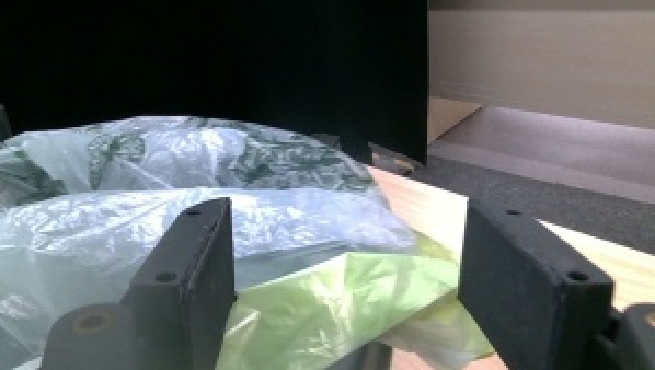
depth of the surface at 60,103	1.22 meters
camera depth of the surface at 432,167	1.95 meters
farther from camera (the surface at 373,152 vs the surface at 583,318)	the surface at 373,152
depth of the surface at 542,211	1.60 meters
foreground pick, the surface at 621,12 vs the surface at 353,130	the surface at 621,12
